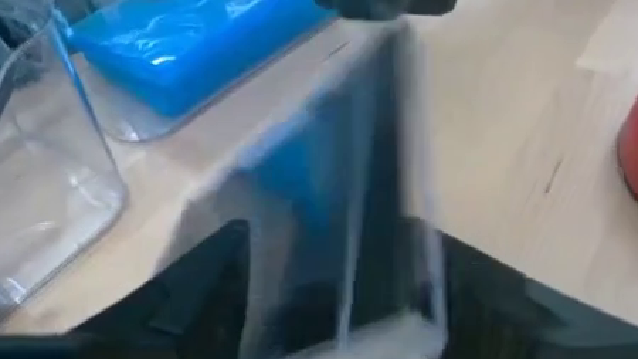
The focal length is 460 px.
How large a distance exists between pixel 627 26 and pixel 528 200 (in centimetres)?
16.9

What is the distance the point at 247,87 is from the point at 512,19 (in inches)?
7.56

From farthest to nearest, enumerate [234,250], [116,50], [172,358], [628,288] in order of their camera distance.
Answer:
[116,50]
[628,288]
[234,250]
[172,358]

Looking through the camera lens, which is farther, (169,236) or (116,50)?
(116,50)

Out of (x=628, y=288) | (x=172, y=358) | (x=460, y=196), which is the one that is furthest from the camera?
(x=460, y=196)

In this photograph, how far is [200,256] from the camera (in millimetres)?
84

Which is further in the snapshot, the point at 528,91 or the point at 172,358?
the point at 528,91

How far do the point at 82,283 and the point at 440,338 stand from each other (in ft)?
0.63

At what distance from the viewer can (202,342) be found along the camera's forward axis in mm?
68

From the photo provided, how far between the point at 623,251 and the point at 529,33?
0.574 feet

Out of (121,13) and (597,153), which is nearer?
(597,153)

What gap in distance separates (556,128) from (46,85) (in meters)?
0.38

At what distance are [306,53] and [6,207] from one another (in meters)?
0.23

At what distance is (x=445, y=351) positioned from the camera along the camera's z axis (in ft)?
0.29

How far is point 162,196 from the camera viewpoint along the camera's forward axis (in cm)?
25.5

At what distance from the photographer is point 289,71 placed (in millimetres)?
326

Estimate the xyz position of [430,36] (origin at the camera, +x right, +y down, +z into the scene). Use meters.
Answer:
(0.078, -0.101, 0.331)

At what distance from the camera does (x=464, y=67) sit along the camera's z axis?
11.77 inches

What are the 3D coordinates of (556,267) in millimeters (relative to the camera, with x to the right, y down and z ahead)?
(95, 36, 193)

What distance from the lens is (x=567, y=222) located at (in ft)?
0.68

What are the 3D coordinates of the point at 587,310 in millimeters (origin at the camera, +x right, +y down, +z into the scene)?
(38, 19, 68)

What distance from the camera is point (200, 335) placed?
0.220ft

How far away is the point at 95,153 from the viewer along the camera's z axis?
292 millimetres
